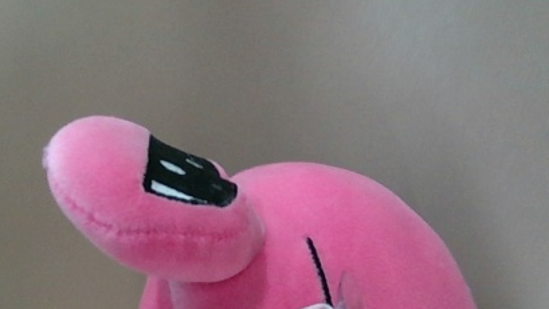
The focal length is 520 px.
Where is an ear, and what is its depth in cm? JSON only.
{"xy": [152, 203], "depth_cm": 15.5}
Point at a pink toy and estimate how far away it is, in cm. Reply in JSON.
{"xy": [301, 284], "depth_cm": 20.1}
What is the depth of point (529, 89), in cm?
32.1
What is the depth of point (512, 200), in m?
0.310
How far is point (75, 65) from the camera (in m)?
0.495
